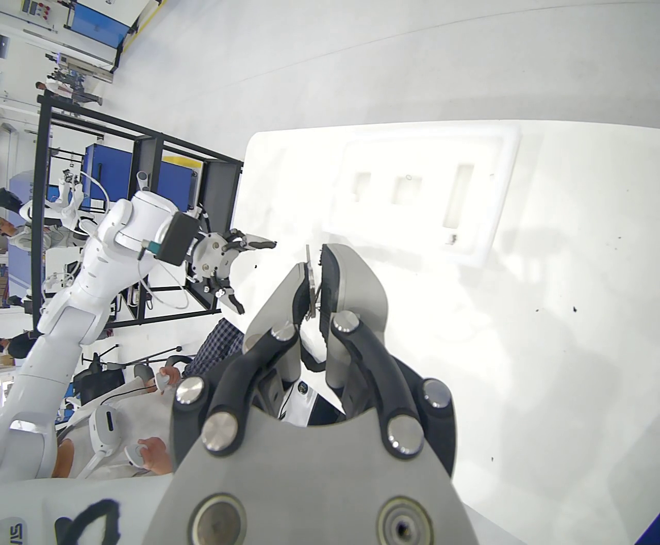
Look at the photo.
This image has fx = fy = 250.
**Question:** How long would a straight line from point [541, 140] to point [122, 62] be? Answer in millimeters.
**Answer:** I'd say 6460 mm.

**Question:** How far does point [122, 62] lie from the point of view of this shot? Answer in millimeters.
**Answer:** About 4090 mm from the camera.

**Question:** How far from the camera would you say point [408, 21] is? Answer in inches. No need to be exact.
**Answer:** About 40 in.

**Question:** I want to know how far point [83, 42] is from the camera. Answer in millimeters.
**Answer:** Point [83, 42] sits about 3681 mm away.

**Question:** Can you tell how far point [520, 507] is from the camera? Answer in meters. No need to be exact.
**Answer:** Estimated at 0.32 m.

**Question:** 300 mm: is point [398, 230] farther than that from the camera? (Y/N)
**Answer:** Y

